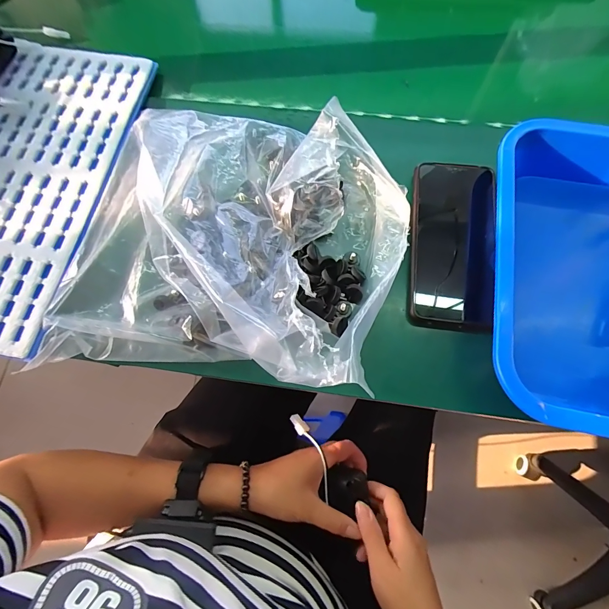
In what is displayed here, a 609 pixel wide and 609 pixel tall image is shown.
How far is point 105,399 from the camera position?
5.018ft

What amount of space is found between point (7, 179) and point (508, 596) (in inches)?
50.52

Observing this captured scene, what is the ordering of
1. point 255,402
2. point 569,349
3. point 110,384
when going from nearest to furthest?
point 569,349 < point 255,402 < point 110,384

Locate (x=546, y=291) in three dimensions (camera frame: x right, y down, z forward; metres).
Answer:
(0.239, -0.013, 0.339)

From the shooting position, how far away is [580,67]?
56.4 centimetres

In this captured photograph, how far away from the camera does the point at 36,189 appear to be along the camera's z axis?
0.344 m

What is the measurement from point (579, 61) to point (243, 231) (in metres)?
0.669

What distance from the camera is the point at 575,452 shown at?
3.121 ft

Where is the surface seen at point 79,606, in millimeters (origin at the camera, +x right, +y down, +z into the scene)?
(-122, 164, 185)

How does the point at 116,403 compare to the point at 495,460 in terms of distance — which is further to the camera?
the point at 116,403

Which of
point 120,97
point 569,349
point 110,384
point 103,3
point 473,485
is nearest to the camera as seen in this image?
point 569,349

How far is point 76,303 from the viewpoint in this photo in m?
0.307

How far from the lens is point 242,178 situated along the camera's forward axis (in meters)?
0.298

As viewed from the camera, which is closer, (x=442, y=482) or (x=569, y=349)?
(x=569, y=349)

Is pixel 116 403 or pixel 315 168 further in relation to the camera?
pixel 116 403

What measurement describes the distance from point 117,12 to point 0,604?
85.8 centimetres

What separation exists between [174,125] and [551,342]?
40.8 cm

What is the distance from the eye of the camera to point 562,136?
0.313m

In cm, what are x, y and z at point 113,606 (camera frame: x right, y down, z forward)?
(-10.5, 16.6, 18.8)

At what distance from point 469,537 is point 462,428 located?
0.894ft

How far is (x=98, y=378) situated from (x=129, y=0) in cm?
129.8

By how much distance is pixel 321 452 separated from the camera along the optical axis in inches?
14.73

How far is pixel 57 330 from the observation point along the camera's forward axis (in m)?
0.294
